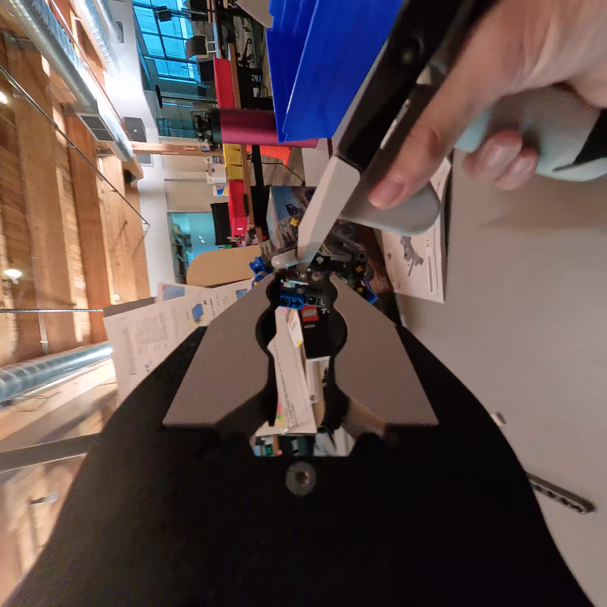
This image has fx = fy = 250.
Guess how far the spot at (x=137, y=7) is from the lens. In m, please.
~4.828 meters
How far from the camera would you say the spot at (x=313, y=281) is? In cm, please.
~14.7 centimeters
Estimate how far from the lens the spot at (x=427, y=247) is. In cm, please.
~27.5 centimeters
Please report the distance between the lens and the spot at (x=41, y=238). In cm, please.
~352.4 centimeters
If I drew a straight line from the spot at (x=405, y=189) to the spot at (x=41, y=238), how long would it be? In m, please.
~5.082 meters
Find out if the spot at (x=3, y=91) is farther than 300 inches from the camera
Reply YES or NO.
NO
